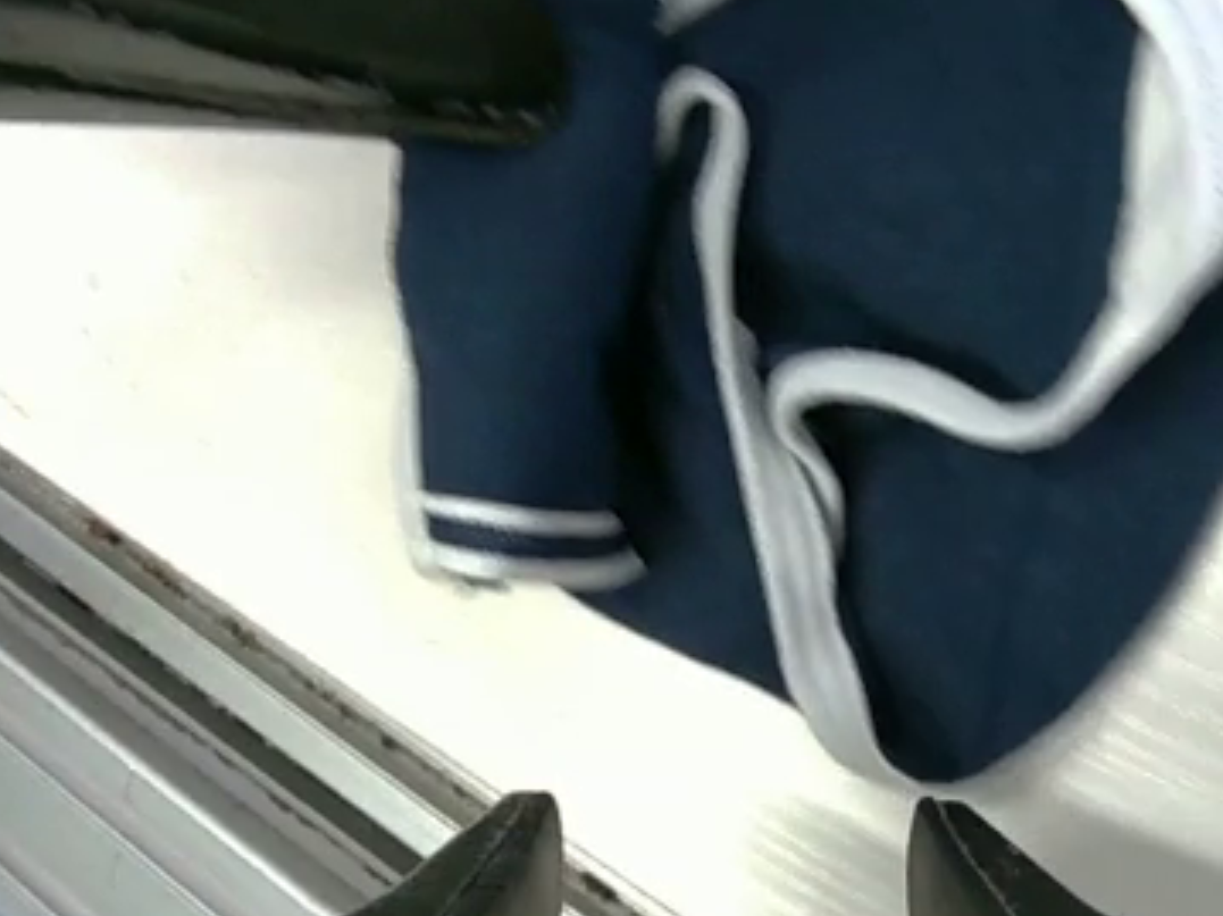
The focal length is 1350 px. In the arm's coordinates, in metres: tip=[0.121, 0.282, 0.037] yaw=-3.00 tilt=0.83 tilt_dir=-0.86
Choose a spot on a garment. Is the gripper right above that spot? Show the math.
Garment: pixel (853, 359)
Where the gripper would land: (831, 740)
Error right in the image ≈ 0.003 m
Error up in the image ≈ 0.049 m
Image right, in the arm's axes = (cos(yaw), sin(yaw)) = (cos(-3.00), sin(-3.00)) = (-0.990, -0.141)
Image up, in the arm's axes = (-sin(yaw), cos(yaw)) = (0.141, -0.990)
Move = error right · image right + error up · image up = 0.003 · (-0.990, -0.141) + 0.049 · (0.141, -0.990) = (0.004, -0.049) m
New position = tip + move = (0.121, 0.282) + (0.004, -0.049) = (0.125, 0.233) m
Length of the move = √(0.004² + (-0.049)²) = 0.049 m
Lined up (within 0.02 m)? 0.049 ≥ 0.02, so no
